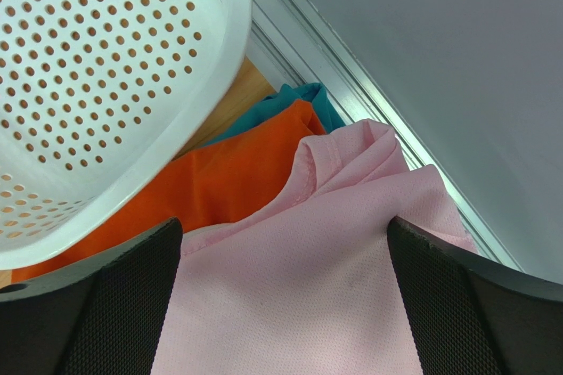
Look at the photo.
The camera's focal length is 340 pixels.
**Need depth of the pink cloth at x=286, y=306 from the camera.**
around 0.158 m

